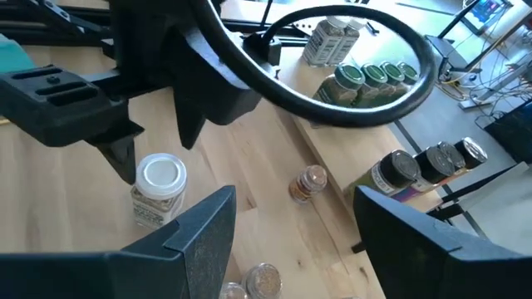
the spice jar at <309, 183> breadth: 34 mm
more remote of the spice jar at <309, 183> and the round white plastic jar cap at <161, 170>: The spice jar
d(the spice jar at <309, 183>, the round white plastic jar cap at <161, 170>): 203 mm
